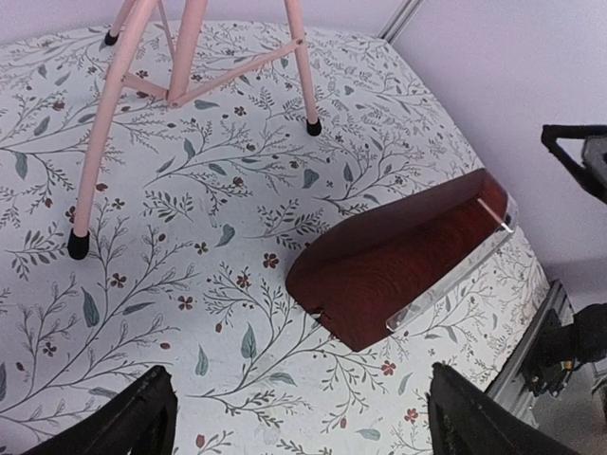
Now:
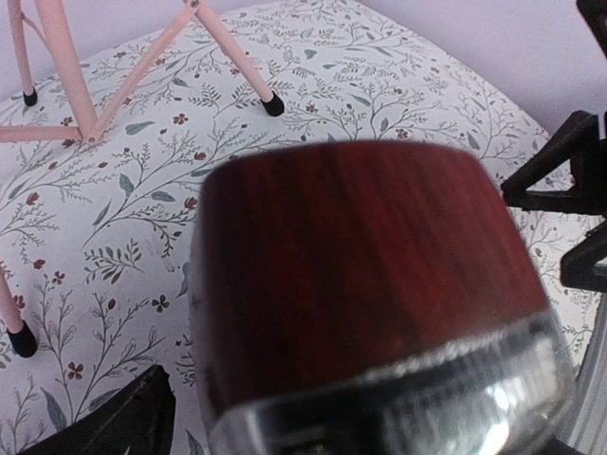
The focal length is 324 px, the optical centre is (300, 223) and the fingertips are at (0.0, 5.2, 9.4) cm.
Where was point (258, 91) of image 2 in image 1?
[308, 113]
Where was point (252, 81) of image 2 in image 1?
[308, 104]
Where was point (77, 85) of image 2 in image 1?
[186, 62]
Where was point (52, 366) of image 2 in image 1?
[97, 272]
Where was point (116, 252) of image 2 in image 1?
[172, 199]
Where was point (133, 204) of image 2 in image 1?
[192, 166]
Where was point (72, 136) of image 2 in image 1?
[153, 93]
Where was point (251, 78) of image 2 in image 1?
[308, 102]
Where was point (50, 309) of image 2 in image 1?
[106, 226]
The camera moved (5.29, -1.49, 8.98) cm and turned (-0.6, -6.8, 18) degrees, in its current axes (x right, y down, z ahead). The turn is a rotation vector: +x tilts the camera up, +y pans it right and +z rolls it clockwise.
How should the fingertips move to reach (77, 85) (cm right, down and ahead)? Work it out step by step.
Same point in image 1: (186, 62)
Lens distortion: too large to triangulate
Depth ≈ 19.2 cm
Right of the camera ≈ -17.1 cm
Down from the camera ≈ -10.5 cm
From the fingertips = (right, down, depth) - fingertips = (-17.1, -10.5, 19.2) - (0.0, 5.2, 9.4) = (-17.1, -15.7, 9.8) cm
Would closing now pinch that exact spot? no
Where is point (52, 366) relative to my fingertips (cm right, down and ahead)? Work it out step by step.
Same point in image 1: (97, 272)
Lens distortion: too large to triangulate
Depth ≈ 16.9 cm
Right of the camera ≈ -17.8 cm
Down from the camera ≈ 10.3 cm
From the fingertips = (right, down, depth) - fingertips = (-17.8, 10.3, 16.9) - (0.0, 5.2, 9.4) = (-17.8, 5.1, 7.5) cm
Would closing now pinch that exact spot? no
